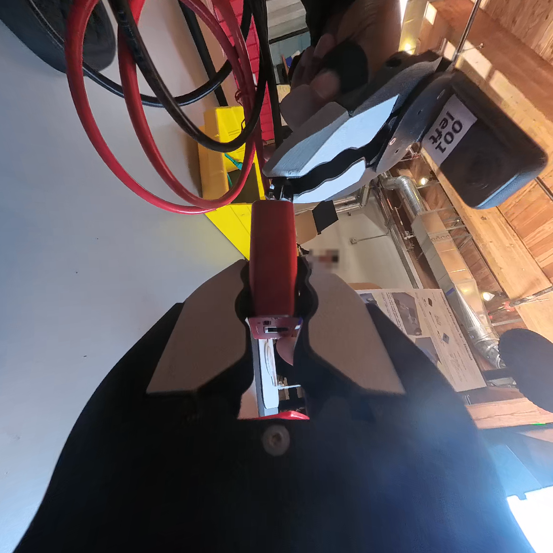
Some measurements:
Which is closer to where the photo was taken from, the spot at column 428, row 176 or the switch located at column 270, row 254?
switch located at column 270, row 254
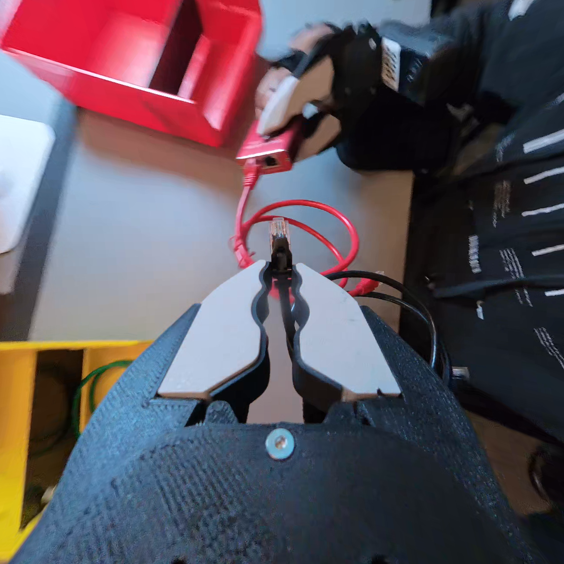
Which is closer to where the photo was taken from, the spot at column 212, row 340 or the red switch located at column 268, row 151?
spot at column 212, row 340
